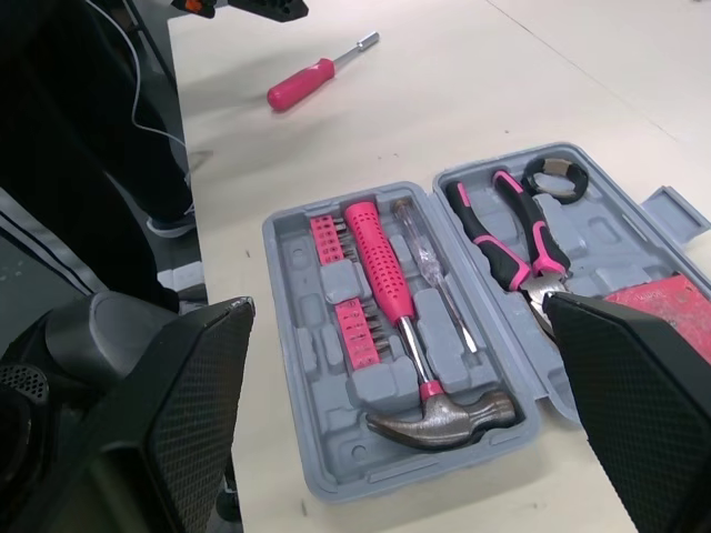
<question>Find the distance between the black tape roll and the camera. [centimetres] Answer in JSON.</question>
<answer>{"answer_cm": 32.9}</answer>
<question>How far away does the hammer sit from the point where this was shot (centimetres)? Answer in JSON.</question>
<answer>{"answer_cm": 22.1}</answer>
<question>Checking: how far is the black tape roll at (567, 169) from the tool case at (620, 243) (centimetres)? Answer in JSON.</question>
<answer>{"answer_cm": 7.7}</answer>
<question>how wide is the black tape roll, more than 3 centimetres? Answer in JSON.</question>
<answer>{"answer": true}</answer>
